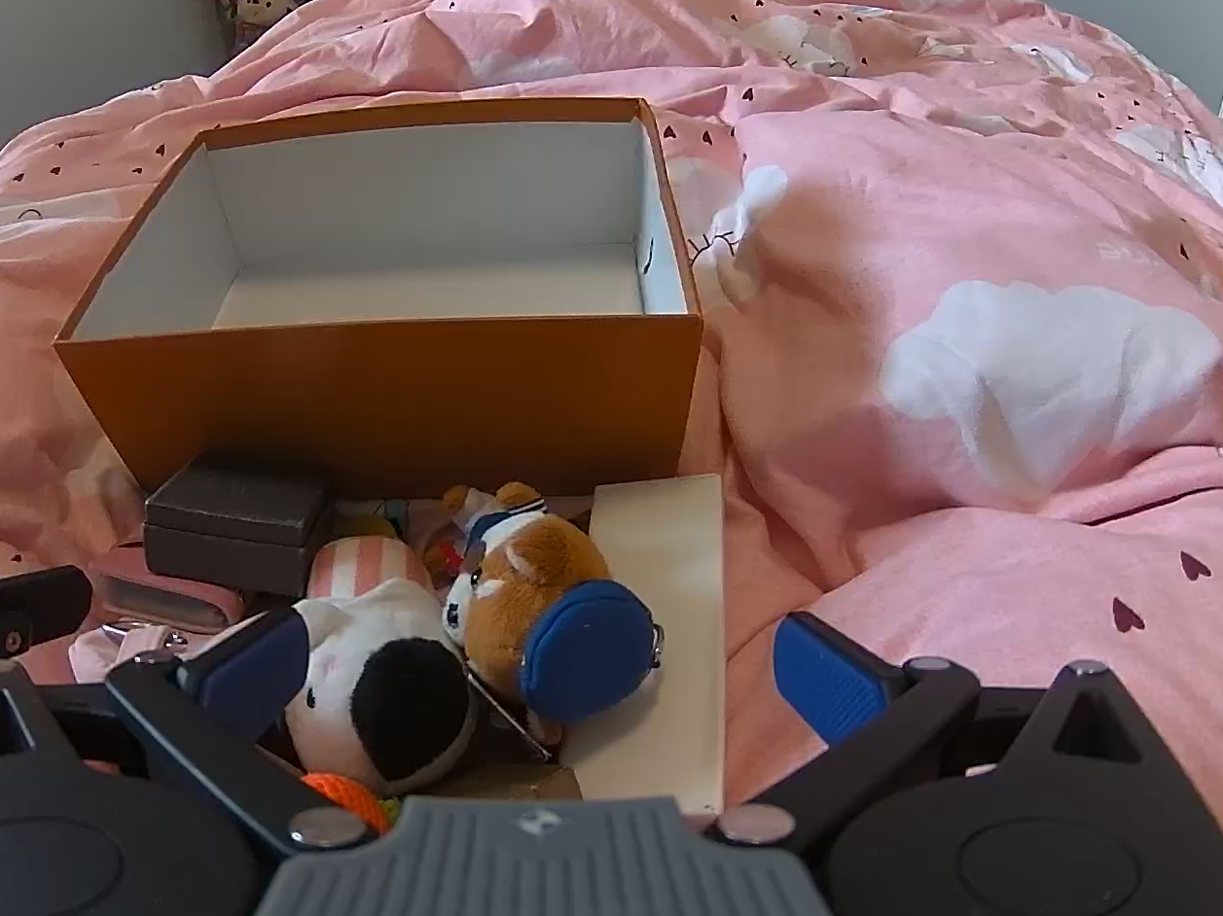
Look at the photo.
<question>Panning a tight window horizontally from the blue round pouch at column 585, row 647 toward the black ear at column 387, row 681: is that a pan to the right or left?</question>
<answer>left</answer>
<question>Is pulling the black ear at column 387, row 681 to the right in the photo a way to move it away from the blue round pouch at column 585, row 647?</question>
<answer>no</answer>
